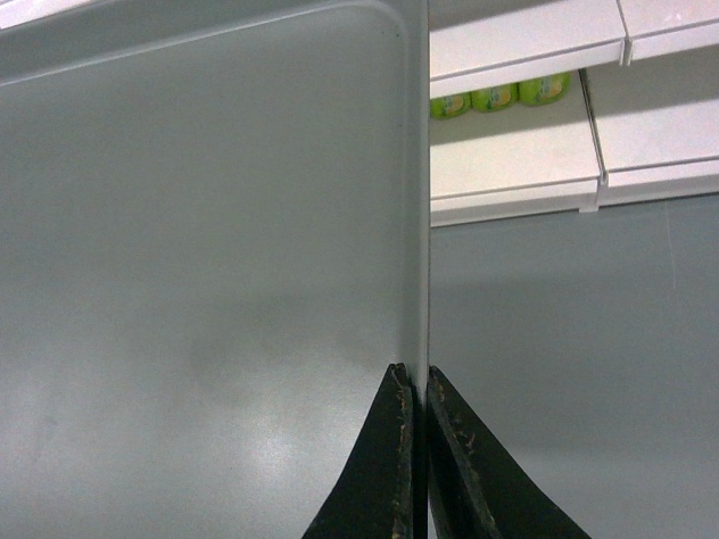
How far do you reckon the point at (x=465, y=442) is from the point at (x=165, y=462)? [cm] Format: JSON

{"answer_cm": 8.1}

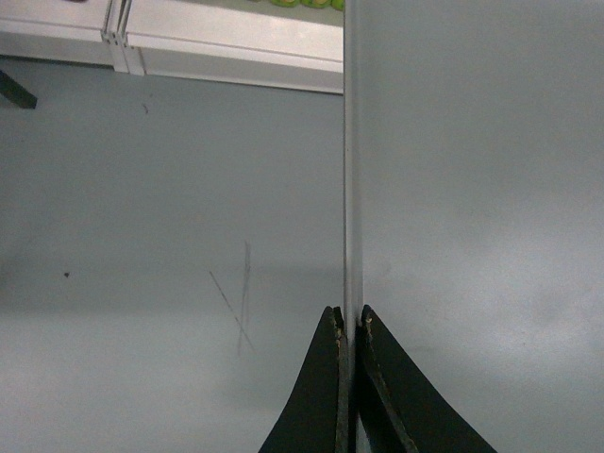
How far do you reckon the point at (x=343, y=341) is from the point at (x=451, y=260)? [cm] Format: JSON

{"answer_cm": 4.9}

